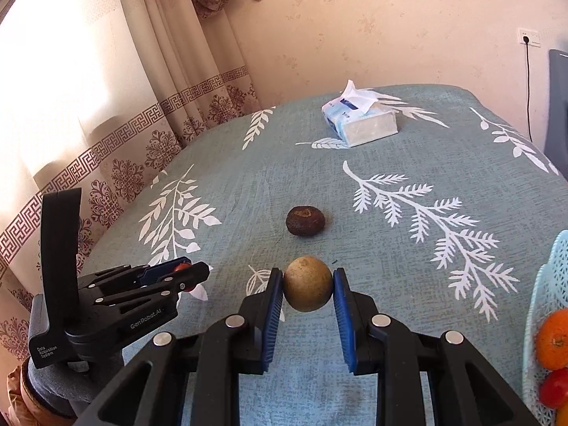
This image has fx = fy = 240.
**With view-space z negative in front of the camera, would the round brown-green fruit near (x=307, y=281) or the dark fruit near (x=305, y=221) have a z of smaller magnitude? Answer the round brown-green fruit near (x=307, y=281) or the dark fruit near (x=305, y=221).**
The round brown-green fruit.

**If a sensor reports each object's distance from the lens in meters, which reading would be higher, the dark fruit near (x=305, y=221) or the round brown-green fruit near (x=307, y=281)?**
The dark fruit.

